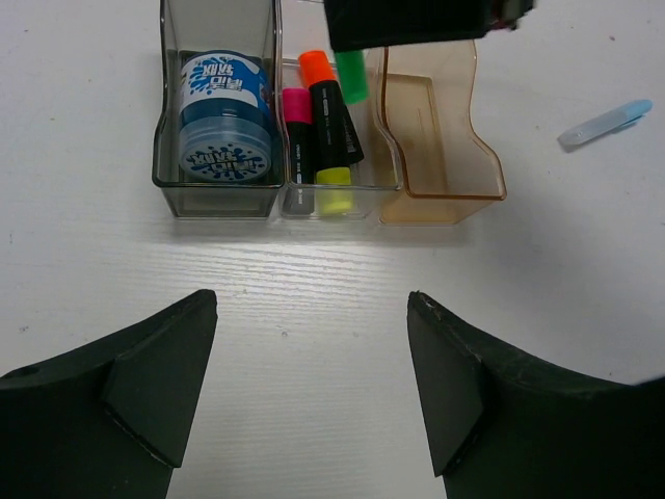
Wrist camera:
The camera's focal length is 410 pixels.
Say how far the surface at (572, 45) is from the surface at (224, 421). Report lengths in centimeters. 52.0 centimeters.
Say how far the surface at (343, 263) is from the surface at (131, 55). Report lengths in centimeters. 24.4 centimeters.
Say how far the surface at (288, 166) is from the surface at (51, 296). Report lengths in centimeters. 18.2 centimeters.
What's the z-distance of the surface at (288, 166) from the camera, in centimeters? 26.2 centimeters.
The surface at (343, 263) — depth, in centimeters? 32.3 centimeters.
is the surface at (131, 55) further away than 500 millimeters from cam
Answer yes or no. No.
